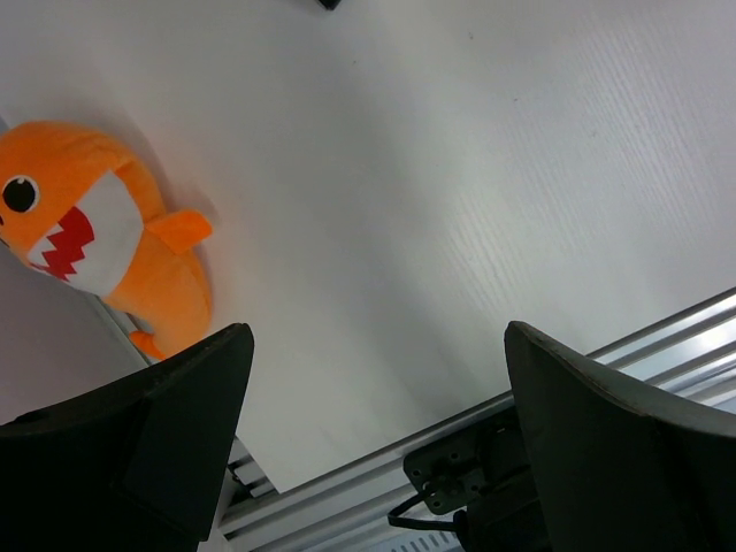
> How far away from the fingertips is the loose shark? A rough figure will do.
23 cm
